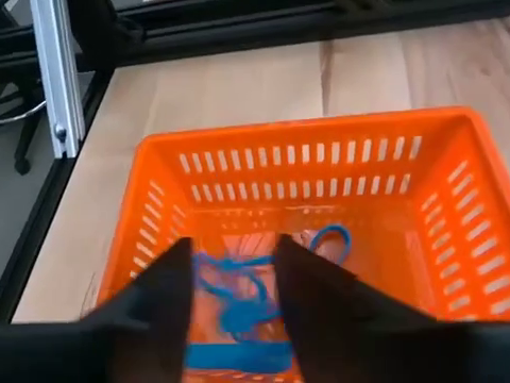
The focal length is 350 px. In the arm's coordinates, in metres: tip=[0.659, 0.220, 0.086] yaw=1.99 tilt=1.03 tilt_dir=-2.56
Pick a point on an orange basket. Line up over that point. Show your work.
Orange basket: at (395, 175)
Going straight down, the gripper lands at: (268, 323)
Gap right in the picture ~ 0.072 m
Gap up in the picture ~ 0.059 m
Picture right, in the arm's axes = (cos(yaw), sin(yaw)) = (cos(1.99), sin(1.99)) = (-0.407, 0.913)
Picture up, in the arm's axes = (-sin(yaw), cos(yaw)) = (-0.913, -0.407)
Move = gap right * picture right + gap up * picture up = 0.072 * (-0.407, 0.913) + 0.059 * (-0.913, -0.407) = (-0.083, 0.042) m
Target = tip + move = (0.659, 0.220) + (-0.083, 0.042) = (0.576, 0.262) m
Distance to move = sqrt((-0.083)**2 + 0.042**2) = 0.093 m
Lined up to begin with (within 0.02 m)? 0.093 >= 0.02, so no
